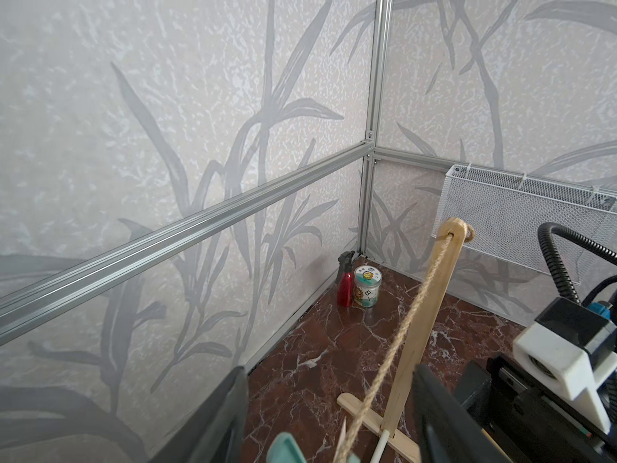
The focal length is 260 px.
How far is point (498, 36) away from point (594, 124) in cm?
27.9

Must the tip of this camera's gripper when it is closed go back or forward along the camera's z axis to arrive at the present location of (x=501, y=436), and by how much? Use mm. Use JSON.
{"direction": "forward", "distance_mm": 118}

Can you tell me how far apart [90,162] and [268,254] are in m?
0.367

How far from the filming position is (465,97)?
642 mm

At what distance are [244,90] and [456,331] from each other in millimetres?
754

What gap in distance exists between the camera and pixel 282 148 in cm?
56.3

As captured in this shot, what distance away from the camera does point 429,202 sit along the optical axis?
80.9 centimetres

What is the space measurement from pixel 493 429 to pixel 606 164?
25.88 inches

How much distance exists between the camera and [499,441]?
0.705 feet

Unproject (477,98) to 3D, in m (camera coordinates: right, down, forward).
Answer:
(0.435, -0.319, 0.627)

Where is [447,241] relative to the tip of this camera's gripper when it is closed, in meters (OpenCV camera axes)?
(0.140, -0.040, 0.168)

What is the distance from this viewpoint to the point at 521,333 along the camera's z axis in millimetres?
158

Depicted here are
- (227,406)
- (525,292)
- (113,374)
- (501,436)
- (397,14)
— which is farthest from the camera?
(525,292)

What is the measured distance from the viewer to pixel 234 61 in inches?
16.60

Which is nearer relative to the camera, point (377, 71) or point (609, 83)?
point (609, 83)

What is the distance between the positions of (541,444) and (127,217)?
488 millimetres

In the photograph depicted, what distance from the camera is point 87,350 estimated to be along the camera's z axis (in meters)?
0.382

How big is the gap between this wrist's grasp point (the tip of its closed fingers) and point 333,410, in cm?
55.2

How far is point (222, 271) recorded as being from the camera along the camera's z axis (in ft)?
1.742

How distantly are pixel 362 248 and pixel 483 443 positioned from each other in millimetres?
990

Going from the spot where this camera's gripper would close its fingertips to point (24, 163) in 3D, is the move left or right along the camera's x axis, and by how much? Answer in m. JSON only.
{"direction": "left", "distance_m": 0.291}

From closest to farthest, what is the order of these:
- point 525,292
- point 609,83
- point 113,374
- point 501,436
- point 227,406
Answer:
point 227,406 < point 501,436 < point 113,374 < point 609,83 < point 525,292

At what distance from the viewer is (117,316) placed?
1.311ft

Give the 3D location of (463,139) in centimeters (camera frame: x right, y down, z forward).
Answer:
(43.1, -23.8, 68.2)

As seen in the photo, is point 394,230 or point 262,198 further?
point 394,230

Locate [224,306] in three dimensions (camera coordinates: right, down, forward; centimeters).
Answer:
(-17.3, 14.8, 56.4)

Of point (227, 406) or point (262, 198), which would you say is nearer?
point (227, 406)
